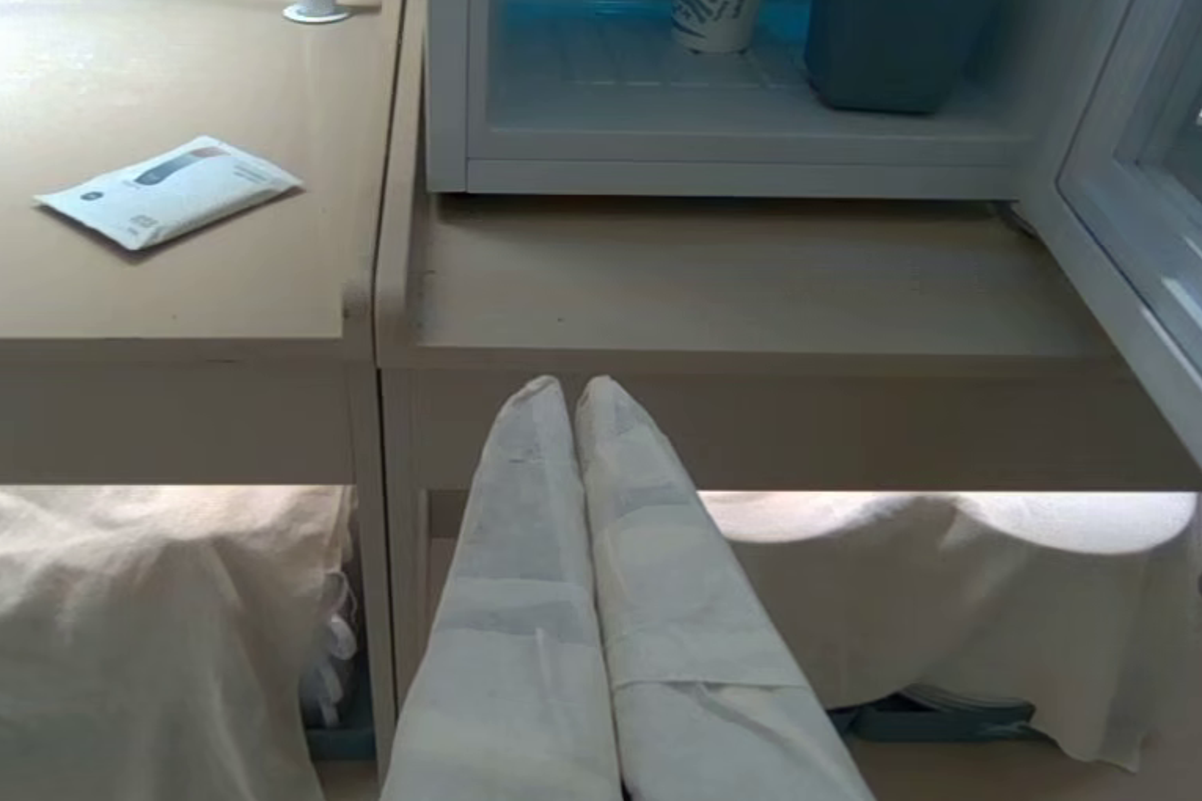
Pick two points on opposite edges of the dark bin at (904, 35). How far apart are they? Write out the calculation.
Real size ~ 9.0 cm
Edge pixels: (811, 19), (975, 48)
Size in pixels = sqrt((975 - 811)**2 + (48 - 19)**2) = 167 px
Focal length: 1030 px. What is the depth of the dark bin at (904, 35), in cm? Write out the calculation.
Depth = focal length * real size / size in pixels = 1030 * 9.0 / 167 = 55.5 cm
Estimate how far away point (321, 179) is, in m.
0.634
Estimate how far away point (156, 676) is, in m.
0.811
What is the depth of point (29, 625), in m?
0.800
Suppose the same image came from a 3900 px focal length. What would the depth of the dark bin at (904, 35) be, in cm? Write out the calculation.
Depth = focal length * real size / size in pixels = 3900 * 9.0 / 167 = 210.2 cm
